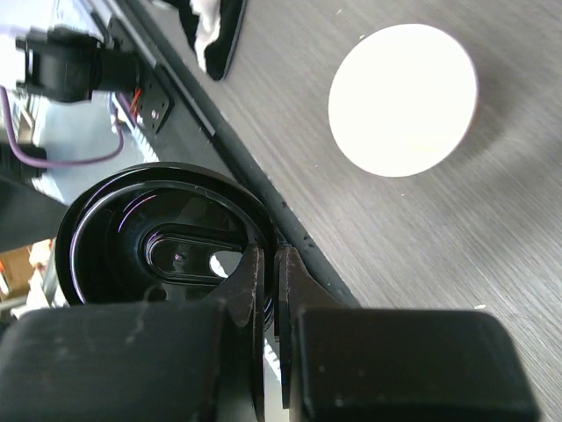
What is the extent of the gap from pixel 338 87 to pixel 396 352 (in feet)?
0.720

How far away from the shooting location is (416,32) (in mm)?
192

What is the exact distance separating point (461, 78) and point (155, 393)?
205mm

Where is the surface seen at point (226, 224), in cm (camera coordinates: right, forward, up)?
(-2.3, 14.3, -0.6)

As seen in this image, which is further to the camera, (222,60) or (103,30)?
(103,30)

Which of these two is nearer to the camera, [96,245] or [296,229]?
[96,245]

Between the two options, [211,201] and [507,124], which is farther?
[507,124]

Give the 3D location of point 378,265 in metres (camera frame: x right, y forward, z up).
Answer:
(0.092, 0.331, -0.052)

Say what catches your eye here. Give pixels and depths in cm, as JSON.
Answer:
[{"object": "lid", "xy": [158, 246], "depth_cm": 14.8}]

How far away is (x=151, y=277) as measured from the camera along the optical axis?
6.03 inches

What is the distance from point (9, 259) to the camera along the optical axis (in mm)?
2715

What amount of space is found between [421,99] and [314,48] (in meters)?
0.175

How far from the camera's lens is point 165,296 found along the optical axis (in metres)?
0.158

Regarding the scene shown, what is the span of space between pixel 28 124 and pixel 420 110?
39.24 inches

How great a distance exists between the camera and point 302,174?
36.9 cm

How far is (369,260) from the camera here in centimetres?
33.6

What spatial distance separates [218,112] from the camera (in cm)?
44.6

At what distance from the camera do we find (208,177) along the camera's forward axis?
0.129 metres
